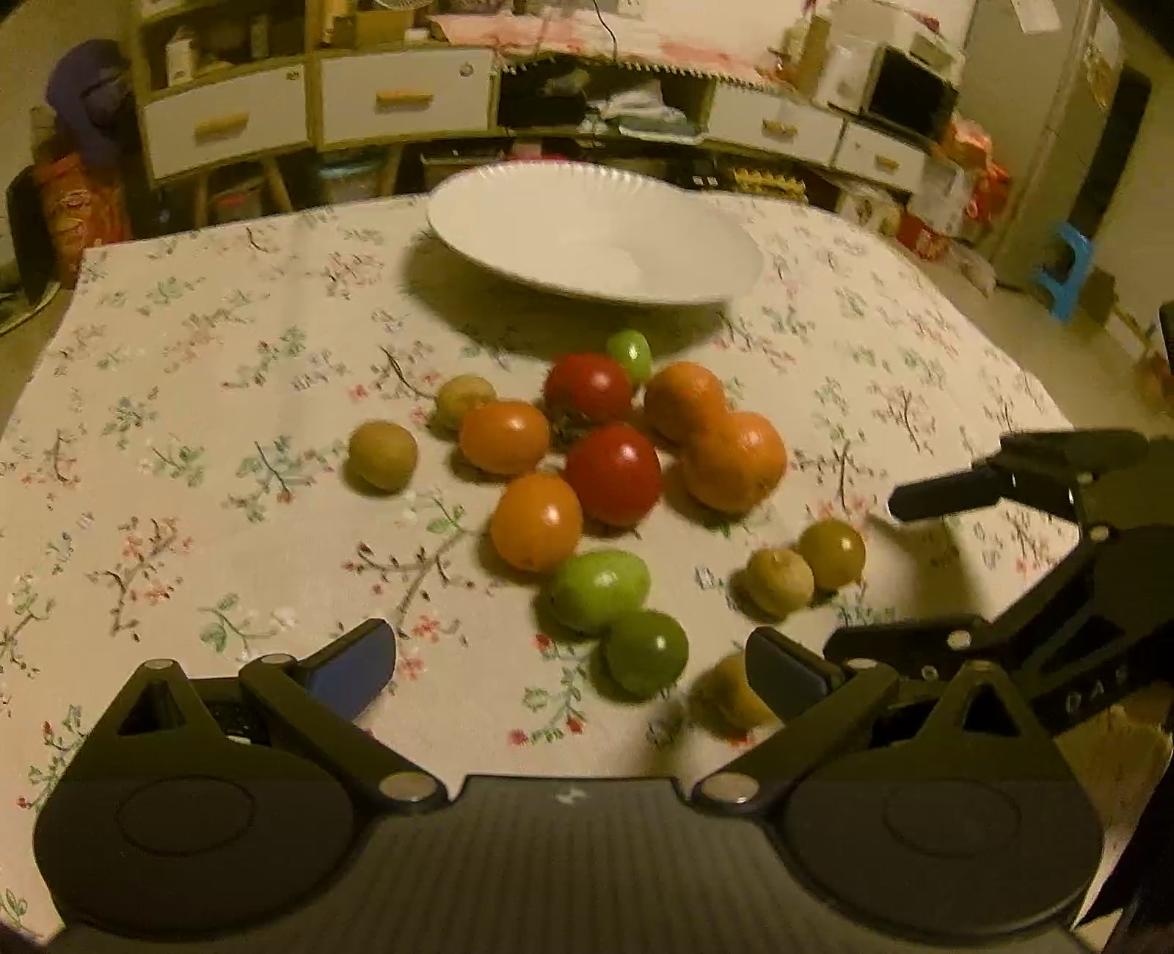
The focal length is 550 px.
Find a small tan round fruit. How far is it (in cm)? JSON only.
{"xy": [385, 455], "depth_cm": 19.7}
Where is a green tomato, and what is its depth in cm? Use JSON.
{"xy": [646, 647], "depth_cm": 16.1}
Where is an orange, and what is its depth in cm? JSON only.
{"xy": [735, 461], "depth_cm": 20.3}
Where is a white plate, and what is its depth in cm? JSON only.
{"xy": [556, 227], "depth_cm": 34.9}
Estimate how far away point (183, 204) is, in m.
0.874
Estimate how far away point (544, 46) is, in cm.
85.6
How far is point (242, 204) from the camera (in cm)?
93.1
